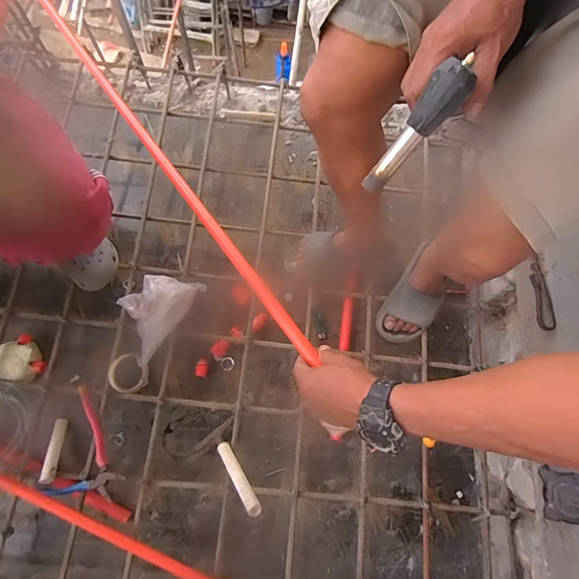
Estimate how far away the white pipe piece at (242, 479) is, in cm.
72.9
